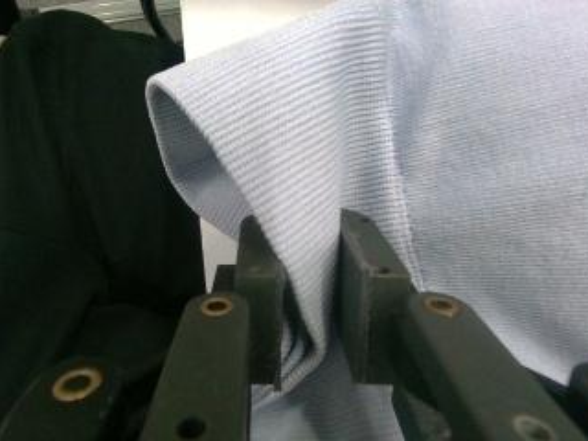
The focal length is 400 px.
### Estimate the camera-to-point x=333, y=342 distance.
9.4 cm

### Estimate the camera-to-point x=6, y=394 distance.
19.6 cm

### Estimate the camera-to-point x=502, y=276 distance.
11.2 cm

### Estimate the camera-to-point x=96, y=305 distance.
24.6 cm

